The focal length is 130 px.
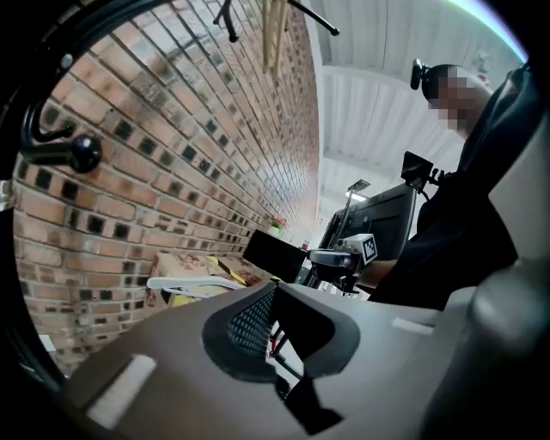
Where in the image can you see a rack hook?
(59, 149)

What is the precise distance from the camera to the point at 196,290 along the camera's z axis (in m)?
0.31

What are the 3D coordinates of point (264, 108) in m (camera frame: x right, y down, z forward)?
(-0.051, -0.560, 0.537)

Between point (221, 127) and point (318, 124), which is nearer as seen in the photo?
point (221, 127)

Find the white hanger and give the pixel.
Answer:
(192,282)

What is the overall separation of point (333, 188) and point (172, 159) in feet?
12.41

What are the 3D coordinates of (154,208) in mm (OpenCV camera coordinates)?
(-369, -34, 314)

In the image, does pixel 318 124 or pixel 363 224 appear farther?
pixel 318 124

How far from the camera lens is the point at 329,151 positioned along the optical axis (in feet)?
7.27

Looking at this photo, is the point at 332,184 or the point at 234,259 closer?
the point at 234,259

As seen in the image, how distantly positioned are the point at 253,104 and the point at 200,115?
283 mm

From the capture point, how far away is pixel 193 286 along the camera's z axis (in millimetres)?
319

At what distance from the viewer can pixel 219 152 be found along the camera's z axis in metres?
0.45

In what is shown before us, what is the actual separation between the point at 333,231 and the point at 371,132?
5.505ft

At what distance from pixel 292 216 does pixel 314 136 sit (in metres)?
1.08

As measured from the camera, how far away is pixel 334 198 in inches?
144.38

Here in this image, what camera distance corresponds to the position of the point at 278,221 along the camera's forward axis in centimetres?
108.7

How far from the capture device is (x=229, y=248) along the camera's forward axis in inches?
29.48

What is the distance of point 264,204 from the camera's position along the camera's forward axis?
93.3 centimetres
